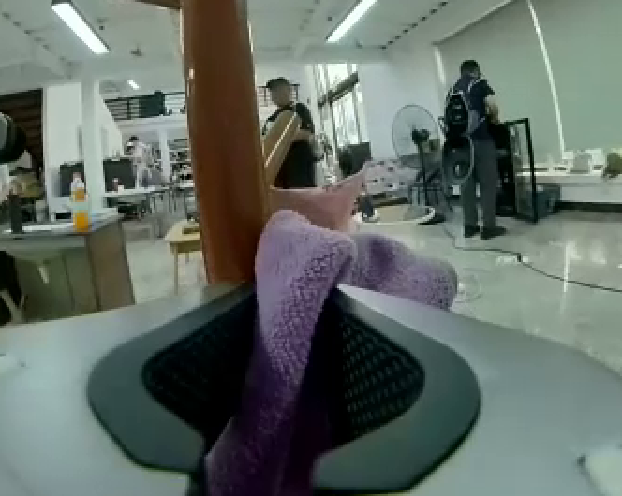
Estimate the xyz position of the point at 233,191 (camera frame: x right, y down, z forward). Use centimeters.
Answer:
(-3.2, -2.2, 11.4)

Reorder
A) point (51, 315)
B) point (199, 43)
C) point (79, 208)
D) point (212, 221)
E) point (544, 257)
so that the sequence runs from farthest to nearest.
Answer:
point (544, 257) > point (51, 315) > point (79, 208) > point (212, 221) > point (199, 43)

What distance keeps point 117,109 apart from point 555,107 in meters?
6.248

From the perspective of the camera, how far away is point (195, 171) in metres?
0.113

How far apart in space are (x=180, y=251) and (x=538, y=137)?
12.648ft

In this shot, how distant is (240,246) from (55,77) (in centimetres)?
527.2

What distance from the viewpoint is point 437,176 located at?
335.3 cm

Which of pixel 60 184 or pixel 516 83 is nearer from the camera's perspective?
pixel 516 83

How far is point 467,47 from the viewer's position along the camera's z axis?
9.696ft

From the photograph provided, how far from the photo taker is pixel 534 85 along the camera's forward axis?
242.1cm

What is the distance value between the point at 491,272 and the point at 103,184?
4759 mm

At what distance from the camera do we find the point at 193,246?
6.703 ft

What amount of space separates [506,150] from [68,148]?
606.4 cm

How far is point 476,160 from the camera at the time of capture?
7.333ft

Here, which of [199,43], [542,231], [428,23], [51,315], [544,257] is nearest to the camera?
[199,43]

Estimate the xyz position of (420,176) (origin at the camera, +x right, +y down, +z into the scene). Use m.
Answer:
(1.457, -0.868, 3.566)

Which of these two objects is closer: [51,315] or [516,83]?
[51,315]

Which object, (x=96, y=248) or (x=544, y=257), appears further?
(x=544, y=257)

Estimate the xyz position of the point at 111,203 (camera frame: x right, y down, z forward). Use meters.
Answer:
(-3.010, -0.495, 3.748)

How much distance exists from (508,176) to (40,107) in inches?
268.29

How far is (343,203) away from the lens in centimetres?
110.9

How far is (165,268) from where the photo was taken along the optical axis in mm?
2666

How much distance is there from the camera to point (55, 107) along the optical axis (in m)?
3.117
